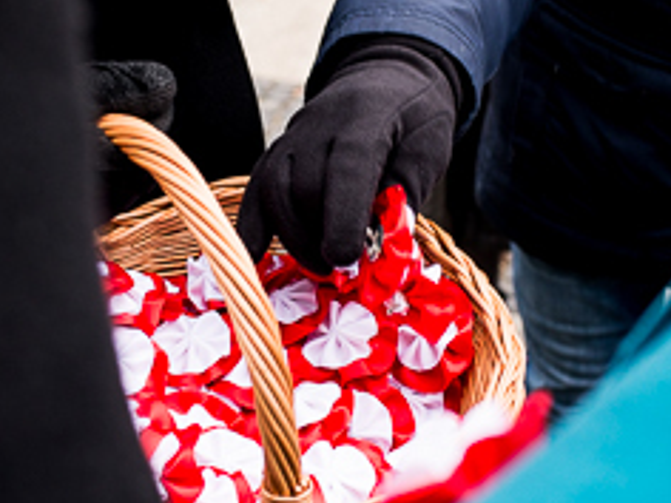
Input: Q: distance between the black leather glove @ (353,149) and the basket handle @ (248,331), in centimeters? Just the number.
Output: 15.6
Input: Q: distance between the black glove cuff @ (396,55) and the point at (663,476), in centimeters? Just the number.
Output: 50.6
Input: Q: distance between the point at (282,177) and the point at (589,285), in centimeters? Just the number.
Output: 37.4
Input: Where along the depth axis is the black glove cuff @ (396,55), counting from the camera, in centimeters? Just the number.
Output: 76.8
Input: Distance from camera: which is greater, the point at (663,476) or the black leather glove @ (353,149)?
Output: black leather glove @ (353,149)
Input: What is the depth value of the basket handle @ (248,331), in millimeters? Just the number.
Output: 629
